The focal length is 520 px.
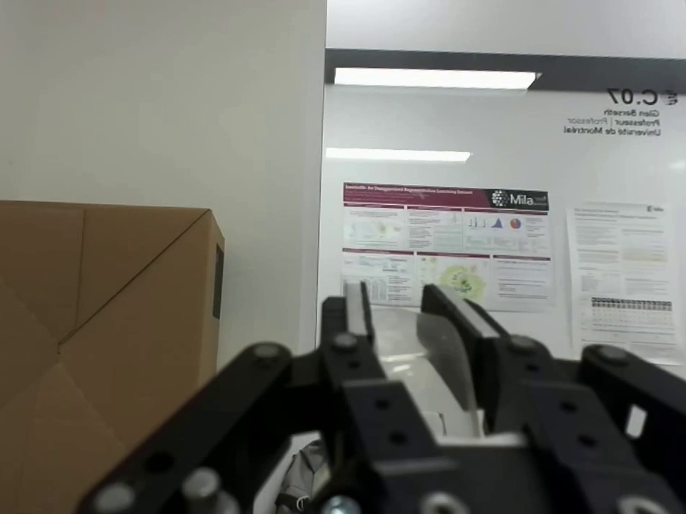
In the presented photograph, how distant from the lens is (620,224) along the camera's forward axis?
5.769 feet

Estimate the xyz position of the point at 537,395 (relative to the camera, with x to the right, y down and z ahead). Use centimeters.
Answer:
(3.7, 2.7, 10.5)

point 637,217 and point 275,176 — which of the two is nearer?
point 275,176

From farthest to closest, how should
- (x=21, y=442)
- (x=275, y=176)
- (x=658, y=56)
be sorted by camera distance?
(x=658, y=56), (x=275, y=176), (x=21, y=442)

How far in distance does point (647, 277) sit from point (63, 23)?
75.42 inches

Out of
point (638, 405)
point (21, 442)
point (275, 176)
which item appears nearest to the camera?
point (638, 405)

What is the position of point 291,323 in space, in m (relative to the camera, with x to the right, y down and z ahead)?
(-0.145, 0.185, 1.444)

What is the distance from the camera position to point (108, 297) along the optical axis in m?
1.031

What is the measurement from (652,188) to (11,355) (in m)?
1.832

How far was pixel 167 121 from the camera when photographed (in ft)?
4.621

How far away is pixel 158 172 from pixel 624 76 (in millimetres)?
1457

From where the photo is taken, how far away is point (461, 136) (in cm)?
177.4

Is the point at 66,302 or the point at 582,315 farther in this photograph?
the point at 582,315

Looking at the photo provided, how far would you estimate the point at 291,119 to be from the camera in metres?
1.464

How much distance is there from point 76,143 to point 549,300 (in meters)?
1.528

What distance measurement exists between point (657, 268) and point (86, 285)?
1.666 m

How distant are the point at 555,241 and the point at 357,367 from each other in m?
1.825

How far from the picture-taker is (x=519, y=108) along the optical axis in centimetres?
176.0

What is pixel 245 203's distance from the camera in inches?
55.78

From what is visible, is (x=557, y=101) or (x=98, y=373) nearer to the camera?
(x=98, y=373)

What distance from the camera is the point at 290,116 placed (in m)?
1.465

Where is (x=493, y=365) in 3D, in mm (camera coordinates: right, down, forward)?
(37, 27, 134)

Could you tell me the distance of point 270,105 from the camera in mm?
1460
